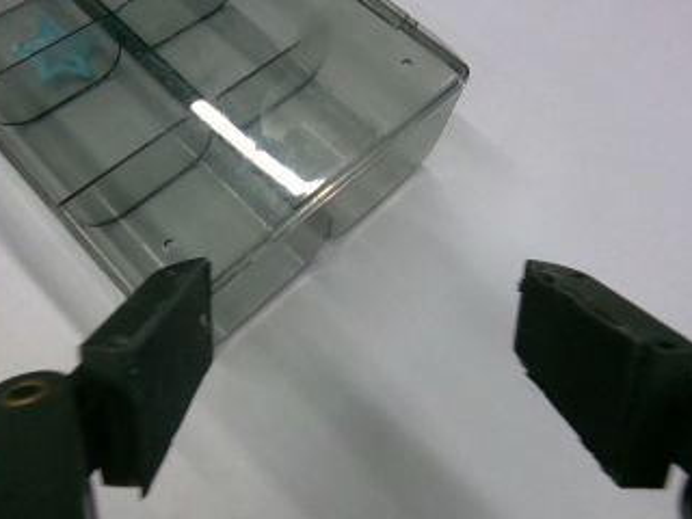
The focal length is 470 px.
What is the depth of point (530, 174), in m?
0.193
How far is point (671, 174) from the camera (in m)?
0.198
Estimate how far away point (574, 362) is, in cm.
8.0
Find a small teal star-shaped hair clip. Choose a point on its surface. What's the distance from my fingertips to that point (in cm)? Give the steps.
Where the fingertips would meet: pixel (363, 286), depth ≈ 11.2 cm
Small teal star-shaped hair clip: pixel (61, 61), depth ≈ 19.8 cm
Ahead = object depth − fingertip depth = 19.8 − 11.2 = 8.6 cm
Right of the fingertips ≈ -12.1 cm
Down from the fingertips ≈ -9.0 cm
Straight-line distance = √(ahead² + right² + down²) = √(8.6² + (-12.1)² + (-9.0)²) = 17.4 cm
